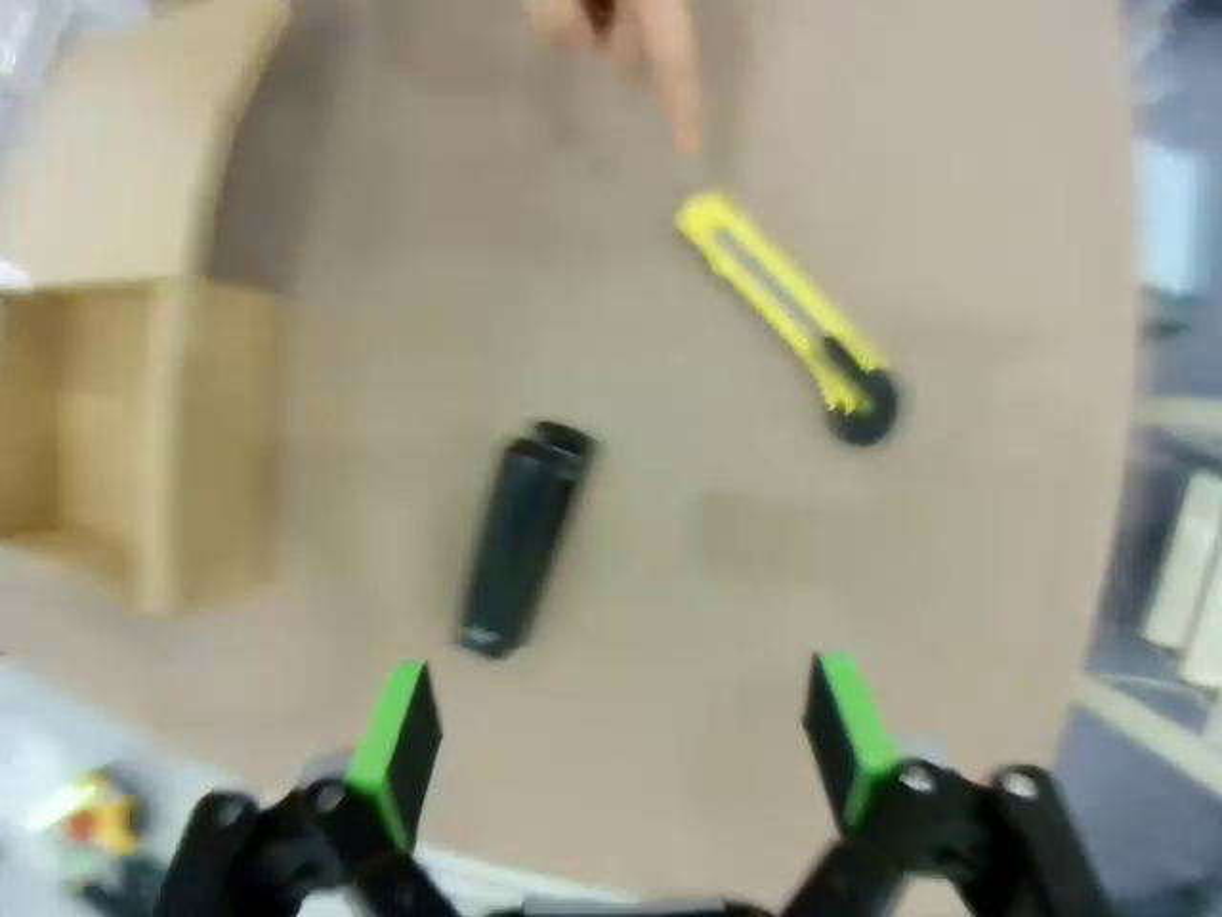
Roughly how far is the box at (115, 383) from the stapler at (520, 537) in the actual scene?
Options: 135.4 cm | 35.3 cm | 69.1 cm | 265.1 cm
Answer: 35.3 cm
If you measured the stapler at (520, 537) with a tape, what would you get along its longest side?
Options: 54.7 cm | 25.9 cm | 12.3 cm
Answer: 12.3 cm
